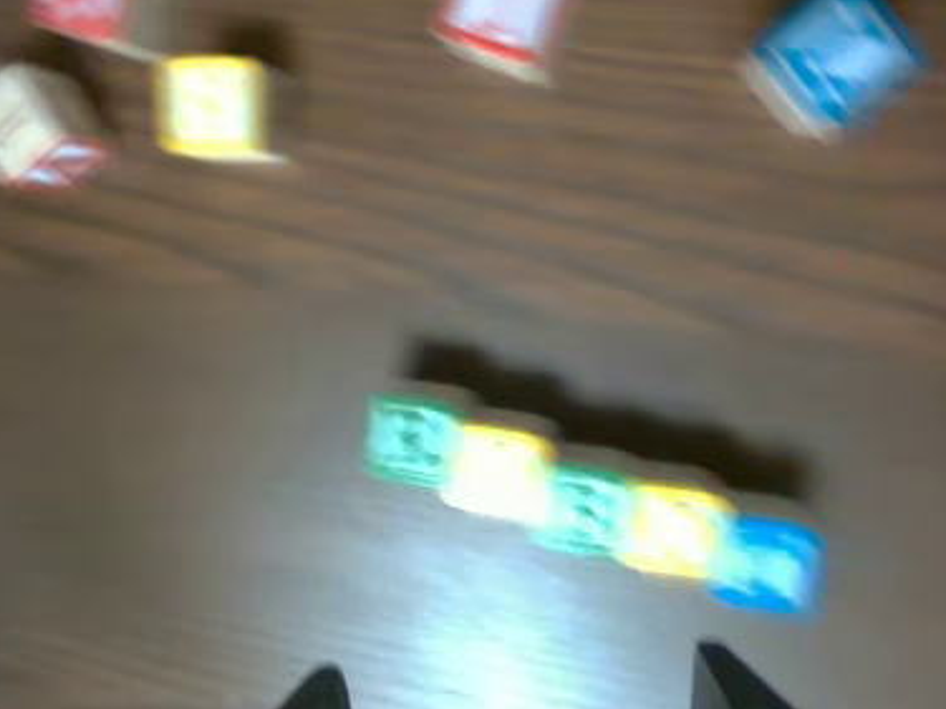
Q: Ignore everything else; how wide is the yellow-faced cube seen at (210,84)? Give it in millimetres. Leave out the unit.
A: 37
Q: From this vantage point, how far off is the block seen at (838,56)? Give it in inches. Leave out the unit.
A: 9.1
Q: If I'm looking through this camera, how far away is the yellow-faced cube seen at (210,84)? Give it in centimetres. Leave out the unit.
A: 26.5
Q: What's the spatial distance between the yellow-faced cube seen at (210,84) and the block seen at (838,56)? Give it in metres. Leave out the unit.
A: 0.193
